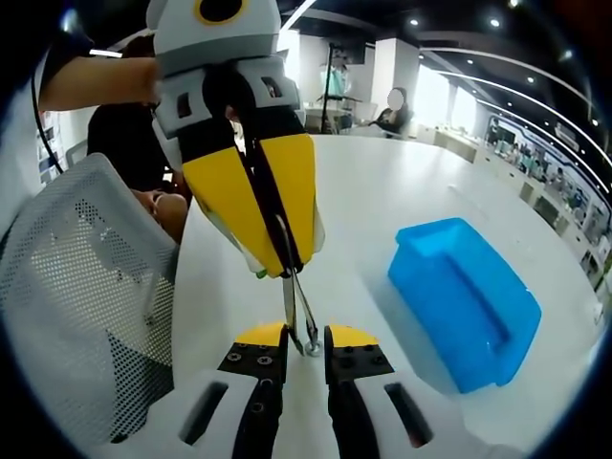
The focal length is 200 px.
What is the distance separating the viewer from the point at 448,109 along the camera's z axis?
314.7 cm

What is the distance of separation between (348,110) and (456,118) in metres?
3.483

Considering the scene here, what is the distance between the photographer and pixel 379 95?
3218mm

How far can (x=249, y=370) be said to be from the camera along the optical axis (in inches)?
2.51

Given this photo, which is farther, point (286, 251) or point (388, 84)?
point (388, 84)

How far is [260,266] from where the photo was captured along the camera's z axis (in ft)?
0.208

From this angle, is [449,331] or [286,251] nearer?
[286,251]

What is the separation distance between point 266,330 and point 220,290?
0.319 feet

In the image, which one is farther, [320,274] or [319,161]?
[319,161]

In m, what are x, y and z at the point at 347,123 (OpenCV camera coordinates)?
(0.476, -1.316, 2.129)

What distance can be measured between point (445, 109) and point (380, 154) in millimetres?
4686

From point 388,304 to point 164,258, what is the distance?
245 mm

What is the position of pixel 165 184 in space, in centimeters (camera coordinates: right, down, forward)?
(-63.3, -22.4, 72.5)

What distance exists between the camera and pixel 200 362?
11.6 centimetres

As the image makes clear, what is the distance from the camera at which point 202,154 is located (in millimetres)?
61

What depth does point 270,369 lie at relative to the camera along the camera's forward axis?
6.5cm

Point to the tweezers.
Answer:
(289, 304)

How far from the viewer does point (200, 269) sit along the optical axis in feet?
0.619
